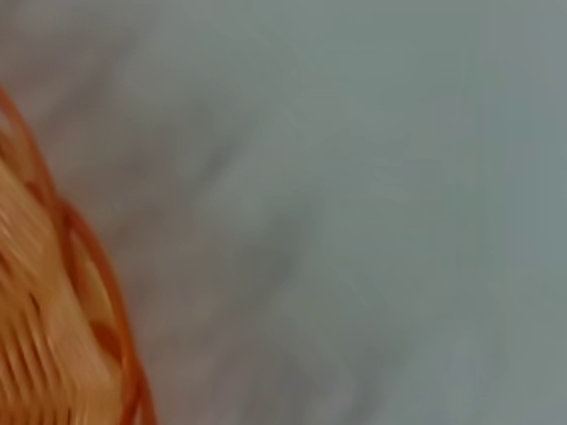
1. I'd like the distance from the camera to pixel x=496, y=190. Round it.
24cm, roughly.
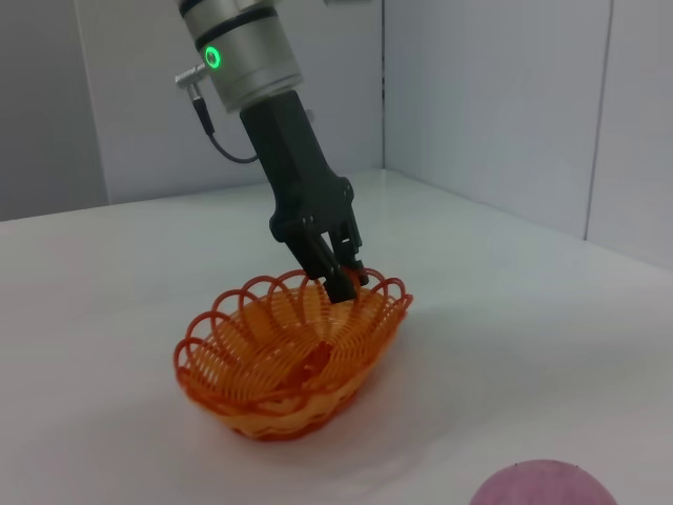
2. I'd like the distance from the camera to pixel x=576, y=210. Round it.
63cm, roughly.
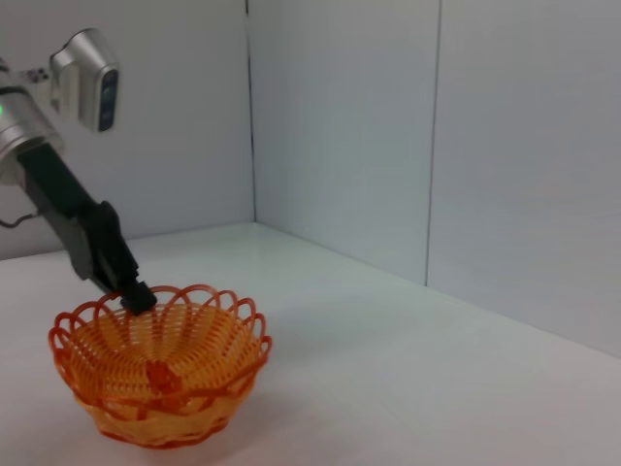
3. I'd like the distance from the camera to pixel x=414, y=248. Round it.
66cm, roughly.
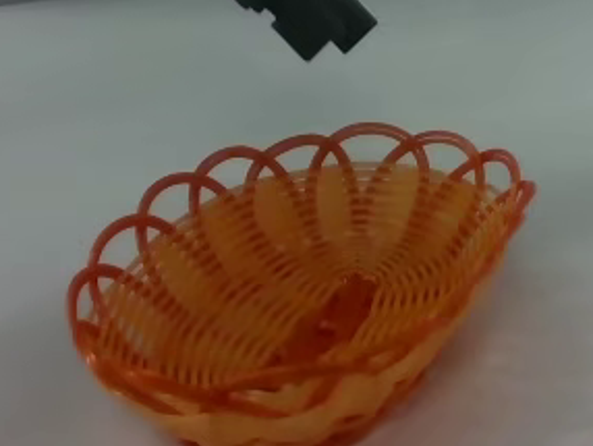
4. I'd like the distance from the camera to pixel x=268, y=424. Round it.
32cm, roughly.
